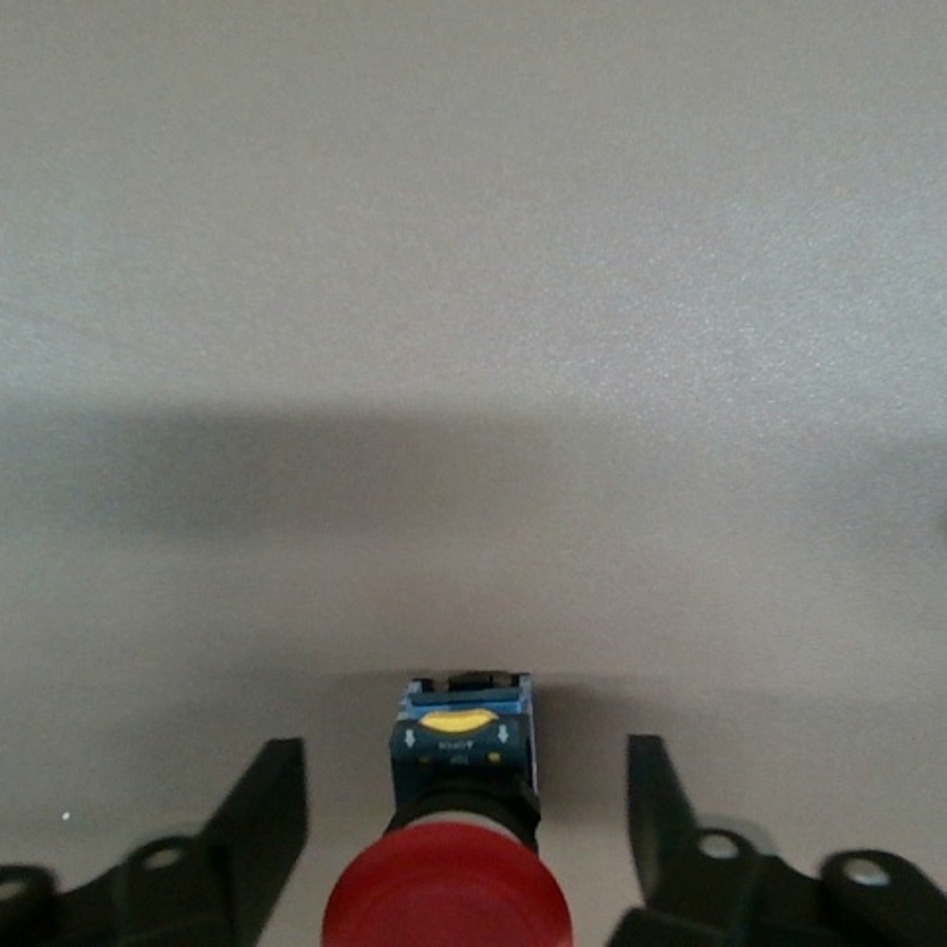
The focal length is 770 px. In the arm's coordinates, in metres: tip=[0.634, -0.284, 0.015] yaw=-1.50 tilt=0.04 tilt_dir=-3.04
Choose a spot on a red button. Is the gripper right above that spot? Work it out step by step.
Red button: pixel (450, 904)
Spot straight below the gripper: (467, 771)
Gap right in the picture ~ 0.000 m
Gap up in the picture ~ 0.007 m (measured parallel to the ground, though from here the point appears below the landing spot)
Picture right, in the arm's axes = (cos(yaw), sin(yaw)) = (cos(-1.50), sin(-1.50)) = (0.071, -0.997)
Picture up, in the arm's axes = (-sin(yaw), cos(yaw)) = (0.997, 0.071)
Move = gap right * picture right + gap up * picture up = 0.000 * (0.071, -0.997) + 0.007 * (0.997, 0.071) = (0.007, 0.000) m
New position = tip + move = (0.634, -0.284) + (0.007, 0.000) = (0.641, -0.284) m
Distance to move = sqrt(0.007**2 + 0.000**2) = 0.007 m
Lined up (within 0.02 m)? 0.007 < 0.02, so yes
